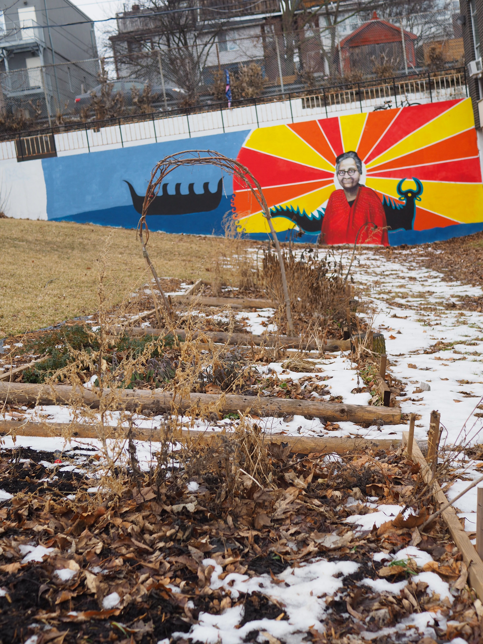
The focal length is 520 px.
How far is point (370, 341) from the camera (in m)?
5.500
